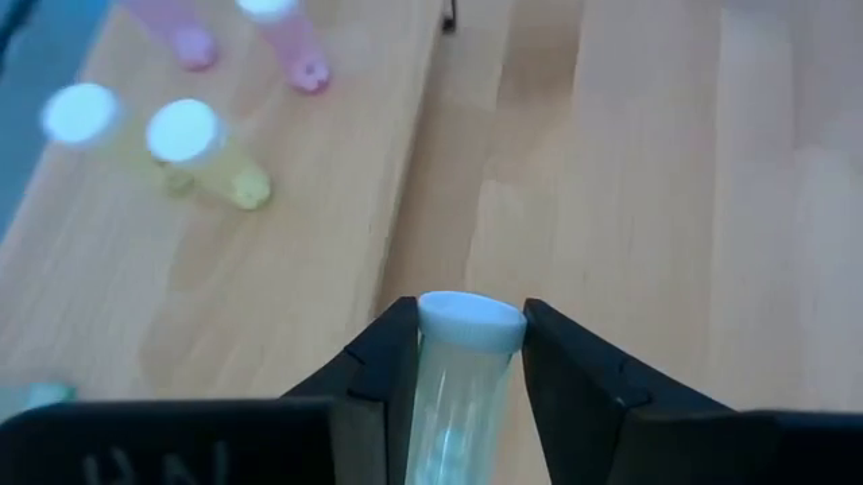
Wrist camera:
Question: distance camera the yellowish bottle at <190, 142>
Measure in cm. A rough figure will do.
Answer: 16 cm

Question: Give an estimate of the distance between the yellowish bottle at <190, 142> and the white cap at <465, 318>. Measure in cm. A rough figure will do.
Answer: 13 cm

